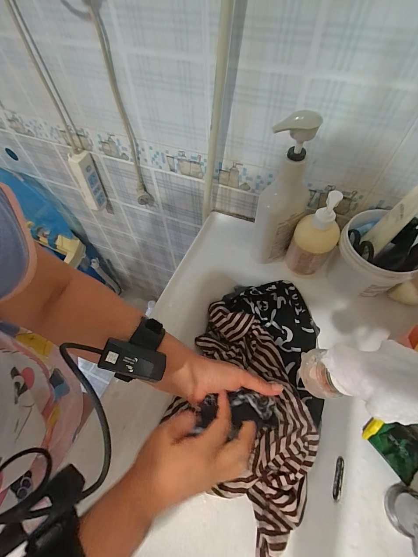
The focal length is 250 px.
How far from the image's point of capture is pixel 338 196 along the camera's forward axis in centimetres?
34.9

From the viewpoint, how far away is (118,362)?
26.9cm

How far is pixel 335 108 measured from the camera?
34.9 centimetres

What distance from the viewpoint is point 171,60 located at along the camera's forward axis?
40.4 cm

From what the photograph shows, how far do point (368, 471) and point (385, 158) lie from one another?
44.6 centimetres

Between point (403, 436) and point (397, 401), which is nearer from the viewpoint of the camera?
point (397, 401)

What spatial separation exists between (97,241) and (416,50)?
1033 millimetres

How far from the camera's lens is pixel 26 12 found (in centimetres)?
43.3

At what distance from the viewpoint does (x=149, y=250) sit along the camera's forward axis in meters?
0.915

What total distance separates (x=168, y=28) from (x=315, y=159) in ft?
0.986

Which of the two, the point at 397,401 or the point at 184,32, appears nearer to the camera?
the point at 397,401

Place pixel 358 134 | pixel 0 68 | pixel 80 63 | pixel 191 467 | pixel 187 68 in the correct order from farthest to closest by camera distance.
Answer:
pixel 0 68 > pixel 80 63 > pixel 187 68 > pixel 358 134 > pixel 191 467

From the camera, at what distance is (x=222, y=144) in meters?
0.470

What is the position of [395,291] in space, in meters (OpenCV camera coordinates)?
(0.331, 0.023, 0.443)

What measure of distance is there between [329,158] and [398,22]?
0.526 ft

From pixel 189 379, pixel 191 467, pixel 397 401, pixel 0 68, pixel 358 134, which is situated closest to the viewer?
pixel 397 401

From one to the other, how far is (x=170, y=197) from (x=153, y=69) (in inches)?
10.43

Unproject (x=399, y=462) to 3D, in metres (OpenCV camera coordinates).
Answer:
(0.251, 0.242, 0.328)

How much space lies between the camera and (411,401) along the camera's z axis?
0.136m

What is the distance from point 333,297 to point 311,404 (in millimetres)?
213

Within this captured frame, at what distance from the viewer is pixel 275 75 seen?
1.144 ft

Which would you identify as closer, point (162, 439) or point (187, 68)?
point (162, 439)

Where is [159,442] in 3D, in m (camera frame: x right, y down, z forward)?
(-0.052, 0.171, 0.259)
